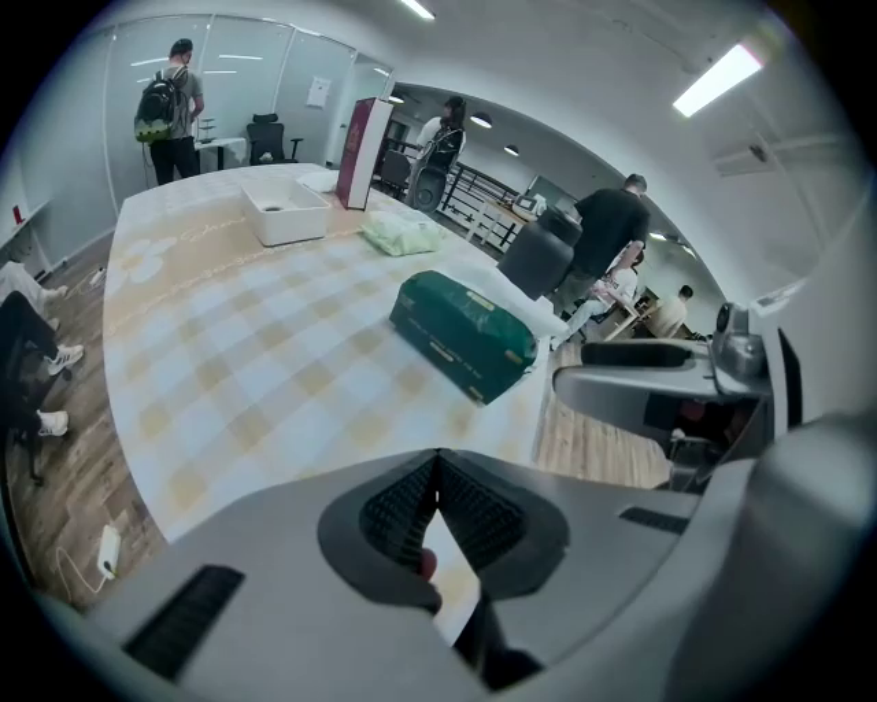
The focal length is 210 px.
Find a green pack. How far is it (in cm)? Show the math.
Pixel: (483, 347)
Edge pixels: (407, 280), (517, 379)
Span in pixels = sqrt((517 - 407)**2 + (379 - 280)**2) = 148 px
Actual span ~ 15.6 cm
Depth = focal length * actual span / span in pixels = 210 * 15.6 / 148 = 22.1 cm
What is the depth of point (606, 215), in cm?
102.6
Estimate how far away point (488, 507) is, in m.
0.064
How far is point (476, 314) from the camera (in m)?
0.199
